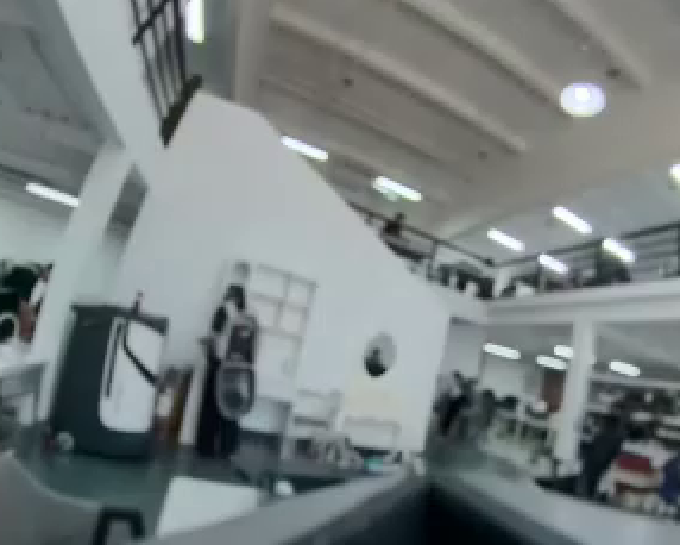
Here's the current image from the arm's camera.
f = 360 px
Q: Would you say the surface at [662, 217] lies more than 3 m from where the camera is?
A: yes
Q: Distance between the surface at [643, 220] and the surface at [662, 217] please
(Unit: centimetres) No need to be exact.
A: 43 cm
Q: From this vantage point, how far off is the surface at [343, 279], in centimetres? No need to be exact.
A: 413 cm
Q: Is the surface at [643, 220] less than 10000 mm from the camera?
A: yes
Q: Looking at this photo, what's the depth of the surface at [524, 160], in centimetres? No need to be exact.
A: 634 cm
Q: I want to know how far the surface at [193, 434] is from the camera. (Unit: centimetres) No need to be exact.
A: 309 cm
